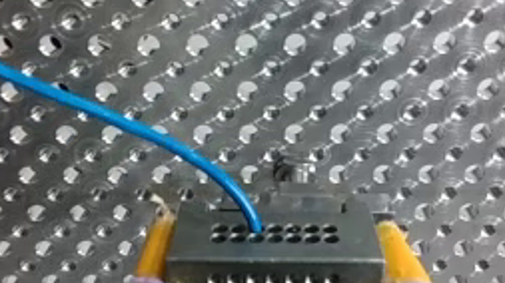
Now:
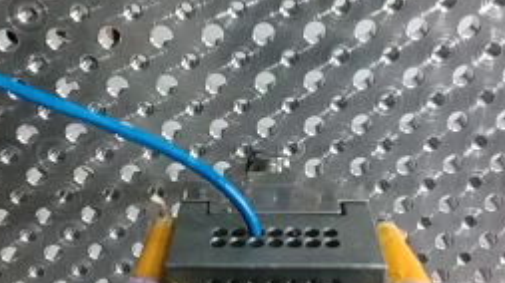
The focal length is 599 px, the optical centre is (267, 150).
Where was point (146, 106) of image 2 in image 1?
[180, 111]
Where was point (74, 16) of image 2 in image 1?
[116, 25]
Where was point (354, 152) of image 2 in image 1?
[378, 160]
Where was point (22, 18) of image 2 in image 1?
[67, 25]
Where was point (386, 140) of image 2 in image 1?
[409, 149]
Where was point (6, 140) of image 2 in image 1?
[47, 139]
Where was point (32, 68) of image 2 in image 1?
[74, 73]
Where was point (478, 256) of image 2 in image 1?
[495, 263]
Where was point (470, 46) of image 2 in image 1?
[495, 60]
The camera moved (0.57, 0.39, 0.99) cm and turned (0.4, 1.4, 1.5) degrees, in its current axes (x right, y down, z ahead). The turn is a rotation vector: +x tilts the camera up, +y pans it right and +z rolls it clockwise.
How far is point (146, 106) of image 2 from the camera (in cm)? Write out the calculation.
Same point in image 1: (180, 111)
Lens distortion: small
Corrected for the turn = (180, 111) rotated by (-0.4, -1.4, -1.5) degrees = (164, 118)
Disparity in x = 164 - 146 = 18 px
Pixels from centre = 164 - 267 = -103 px
Depth = (focal length * move right - pixels from centre * move ahead) / disparity = (599 * 0.57 - (-103) * 0.99) / 18 = (341.43 - (-101.97)) / 18 = 443.4 / 18 = 24.6 cm
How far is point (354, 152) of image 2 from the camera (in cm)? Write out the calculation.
Same point in image 1: (378, 160)
Lens distortion: small
Corrected for the turn = (378, 160) rotated by (-0.4, -1.4, -1.5) degrees = (363, 161)
Disparity in x = 363 - 354 = 9 px, too small to triangulate
Estimated depth: about 25.8 cm
